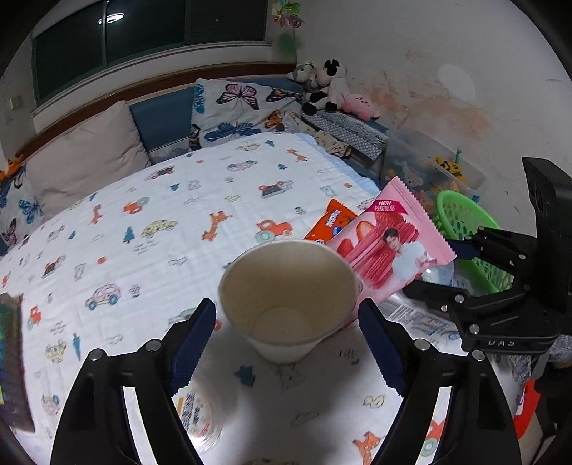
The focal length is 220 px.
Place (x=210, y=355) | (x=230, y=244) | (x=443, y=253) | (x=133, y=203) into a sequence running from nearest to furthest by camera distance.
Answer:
(x=443, y=253) → (x=210, y=355) → (x=230, y=244) → (x=133, y=203)

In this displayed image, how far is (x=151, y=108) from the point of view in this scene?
743 mm

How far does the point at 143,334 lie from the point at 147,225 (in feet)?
0.482

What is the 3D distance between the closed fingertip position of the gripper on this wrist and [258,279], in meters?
0.024

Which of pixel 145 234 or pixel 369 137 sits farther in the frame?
pixel 369 137

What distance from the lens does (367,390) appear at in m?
0.145

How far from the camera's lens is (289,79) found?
3.444ft

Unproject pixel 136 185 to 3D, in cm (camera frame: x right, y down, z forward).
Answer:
(-25.7, -9.9, 30.7)

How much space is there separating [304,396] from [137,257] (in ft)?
0.745

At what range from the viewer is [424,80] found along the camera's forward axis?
65.6 cm

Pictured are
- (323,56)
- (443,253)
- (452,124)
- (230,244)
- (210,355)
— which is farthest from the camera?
(323,56)

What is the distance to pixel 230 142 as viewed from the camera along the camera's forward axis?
416 millimetres

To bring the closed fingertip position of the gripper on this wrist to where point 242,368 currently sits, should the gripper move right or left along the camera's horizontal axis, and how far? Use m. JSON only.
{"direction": "left", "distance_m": 0.034}

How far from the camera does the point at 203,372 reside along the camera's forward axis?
0.148 meters

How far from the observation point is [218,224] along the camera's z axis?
0.257 meters

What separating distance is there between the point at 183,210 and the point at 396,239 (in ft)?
0.830

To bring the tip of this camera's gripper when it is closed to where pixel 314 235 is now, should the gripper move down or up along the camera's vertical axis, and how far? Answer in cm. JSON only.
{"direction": "up", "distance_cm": 4.3}

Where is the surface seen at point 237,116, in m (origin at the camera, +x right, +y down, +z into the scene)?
(-0.223, -0.596, 0.891)

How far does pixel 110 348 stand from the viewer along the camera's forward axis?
143 millimetres

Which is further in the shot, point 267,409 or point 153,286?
point 153,286

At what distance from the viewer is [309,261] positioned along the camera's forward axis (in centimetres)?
14.1

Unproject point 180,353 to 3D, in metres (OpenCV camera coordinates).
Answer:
(-0.039, 0.041, 0.069)

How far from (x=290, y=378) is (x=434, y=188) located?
80.2 cm

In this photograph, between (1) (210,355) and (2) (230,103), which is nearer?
(1) (210,355)

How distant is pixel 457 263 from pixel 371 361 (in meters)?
0.197

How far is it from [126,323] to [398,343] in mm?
224

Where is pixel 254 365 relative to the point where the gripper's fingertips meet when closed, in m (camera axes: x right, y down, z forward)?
(-0.024, 0.064, 0.027)
